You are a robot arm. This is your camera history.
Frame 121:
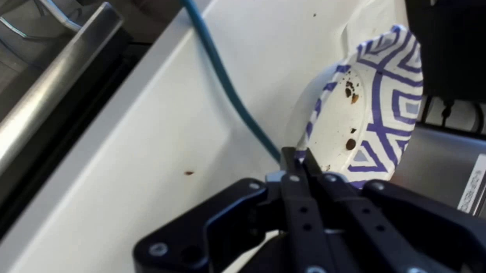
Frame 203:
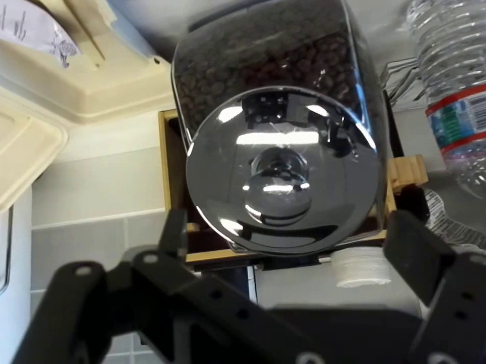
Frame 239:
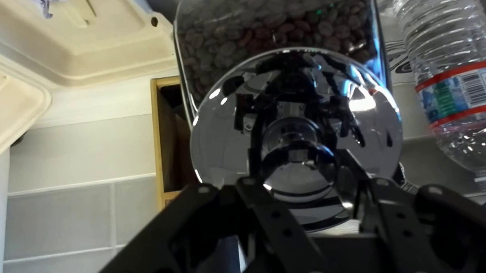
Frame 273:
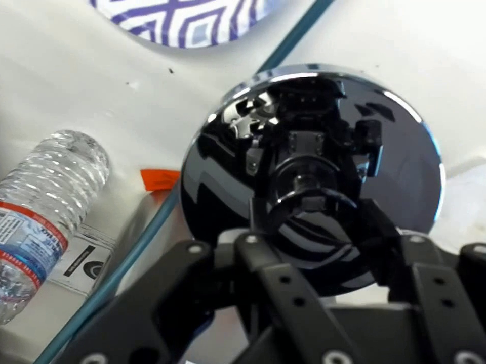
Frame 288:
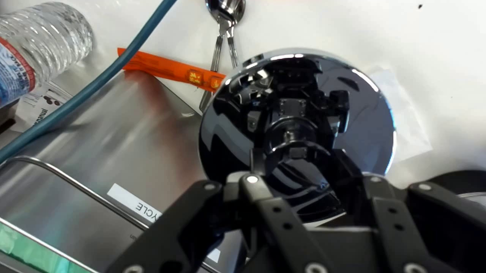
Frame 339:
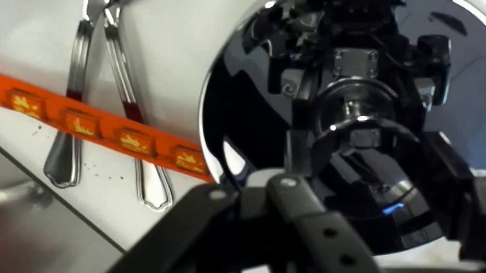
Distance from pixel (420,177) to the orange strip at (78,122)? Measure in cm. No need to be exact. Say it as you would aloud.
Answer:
Fifteen centimetres
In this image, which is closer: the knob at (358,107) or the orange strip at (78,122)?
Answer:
The knob
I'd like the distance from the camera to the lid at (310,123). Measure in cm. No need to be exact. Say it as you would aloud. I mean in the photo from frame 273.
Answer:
Seventeen centimetres
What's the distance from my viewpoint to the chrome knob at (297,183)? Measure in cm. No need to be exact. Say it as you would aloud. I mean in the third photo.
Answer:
Eighteen centimetres
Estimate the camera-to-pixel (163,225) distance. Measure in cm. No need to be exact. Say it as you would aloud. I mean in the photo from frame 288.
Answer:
Nine centimetres
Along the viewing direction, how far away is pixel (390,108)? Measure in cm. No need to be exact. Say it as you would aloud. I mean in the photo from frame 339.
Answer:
Sixteen centimetres
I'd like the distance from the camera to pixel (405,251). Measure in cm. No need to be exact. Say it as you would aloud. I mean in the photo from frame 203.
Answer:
Fifteen centimetres
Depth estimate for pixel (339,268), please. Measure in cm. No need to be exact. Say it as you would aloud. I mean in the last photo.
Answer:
Nine centimetres
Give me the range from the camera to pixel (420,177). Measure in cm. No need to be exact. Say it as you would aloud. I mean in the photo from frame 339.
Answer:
Sixteen centimetres
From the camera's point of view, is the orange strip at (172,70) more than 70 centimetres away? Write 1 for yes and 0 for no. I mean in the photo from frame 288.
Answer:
0
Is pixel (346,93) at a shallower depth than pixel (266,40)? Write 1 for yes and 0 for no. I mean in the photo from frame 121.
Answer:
1
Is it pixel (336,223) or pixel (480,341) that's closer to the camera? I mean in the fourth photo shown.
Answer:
Pixel (480,341)
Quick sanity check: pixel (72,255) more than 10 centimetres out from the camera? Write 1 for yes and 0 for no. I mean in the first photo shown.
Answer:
1
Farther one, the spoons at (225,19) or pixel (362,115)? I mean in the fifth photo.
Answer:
The spoons at (225,19)
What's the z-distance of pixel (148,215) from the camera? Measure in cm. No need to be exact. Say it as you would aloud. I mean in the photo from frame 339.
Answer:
Twenty-seven centimetres
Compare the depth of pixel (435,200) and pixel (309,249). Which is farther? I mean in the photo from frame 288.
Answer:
Pixel (435,200)
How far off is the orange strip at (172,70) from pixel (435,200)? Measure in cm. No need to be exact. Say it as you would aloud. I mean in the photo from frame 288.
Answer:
Twenty-eight centimetres
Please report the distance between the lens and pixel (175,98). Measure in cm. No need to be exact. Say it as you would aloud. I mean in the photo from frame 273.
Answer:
Thirty centimetres
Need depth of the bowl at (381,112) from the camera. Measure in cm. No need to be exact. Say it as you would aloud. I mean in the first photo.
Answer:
Twenty-four centimetres
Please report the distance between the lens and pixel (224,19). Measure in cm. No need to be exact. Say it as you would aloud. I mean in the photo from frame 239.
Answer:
Twenty centimetres
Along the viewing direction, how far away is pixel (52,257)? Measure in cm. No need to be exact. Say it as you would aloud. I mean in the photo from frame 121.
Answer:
Nineteen centimetres
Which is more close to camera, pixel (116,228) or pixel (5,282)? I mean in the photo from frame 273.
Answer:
Pixel (5,282)
